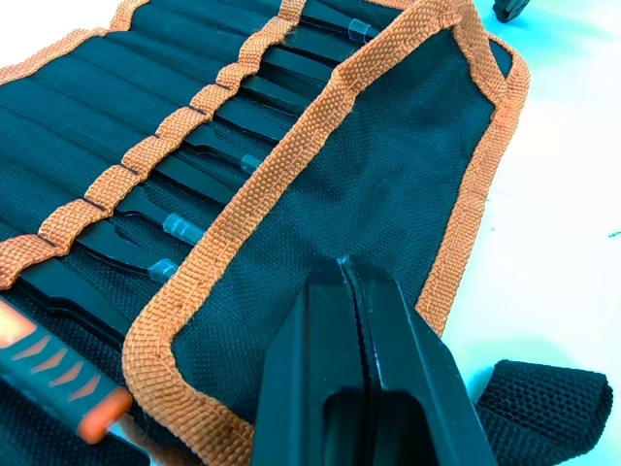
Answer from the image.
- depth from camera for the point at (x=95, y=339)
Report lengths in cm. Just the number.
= 8.6
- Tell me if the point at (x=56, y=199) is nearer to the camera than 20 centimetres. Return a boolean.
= True
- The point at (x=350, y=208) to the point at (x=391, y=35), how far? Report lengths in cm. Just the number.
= 5.3
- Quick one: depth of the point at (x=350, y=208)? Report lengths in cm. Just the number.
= 11.1
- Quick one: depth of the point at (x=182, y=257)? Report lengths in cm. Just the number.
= 9.8
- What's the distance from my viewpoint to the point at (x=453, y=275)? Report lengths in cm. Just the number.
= 10.4
